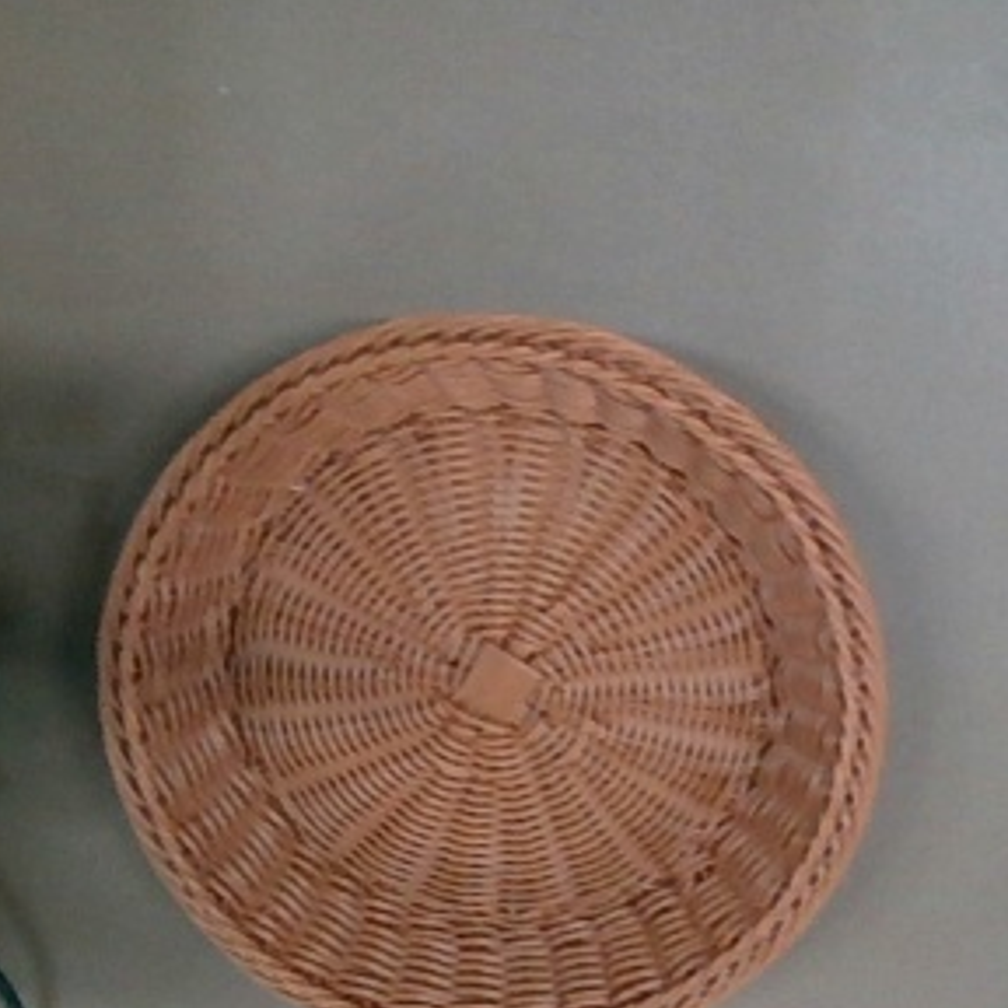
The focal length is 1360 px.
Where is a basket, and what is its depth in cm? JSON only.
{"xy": [491, 652], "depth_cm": 53.7}
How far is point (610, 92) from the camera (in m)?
0.497
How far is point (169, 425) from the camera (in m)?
0.535
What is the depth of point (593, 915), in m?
0.568
